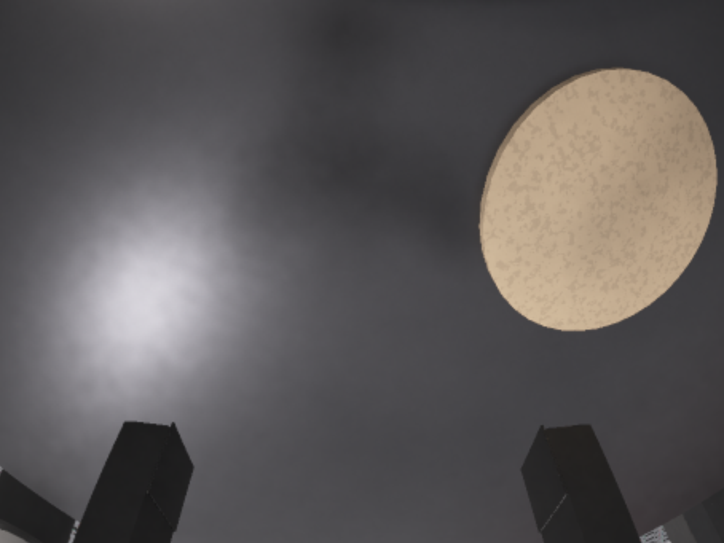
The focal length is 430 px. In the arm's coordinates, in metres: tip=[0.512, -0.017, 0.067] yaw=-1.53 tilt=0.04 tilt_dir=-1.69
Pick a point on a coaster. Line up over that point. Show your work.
Coaster: pixel (597, 199)
Going straight down, the gripper lands at: (351, 318)
Gap right in the image ≈ 0.082 m
Gap up in the image ≈ 0.050 m
Image right, in the arm's axes = (cos(yaw), sin(yaw)) = (cos(-1.53), sin(-1.53)) = (0.041, -0.999)
Image up, in the arm's axes = (-sin(yaw), cos(yaw)) = (0.999, 0.041)
Move = gap right × image right + gap up × image up = 0.082 × (0.041, -0.999) + 0.050 × (0.999, 0.041) = (0.053, -0.080) m
New position = tip + move = (0.512, -0.017) + (0.053, -0.080) = (0.565, -0.097) m
Distance to move = √(0.053² + (-0.080)²) = 0.096 m
Already lined up (within 0.02 m)? 0.096 ≥ 0.02, so no
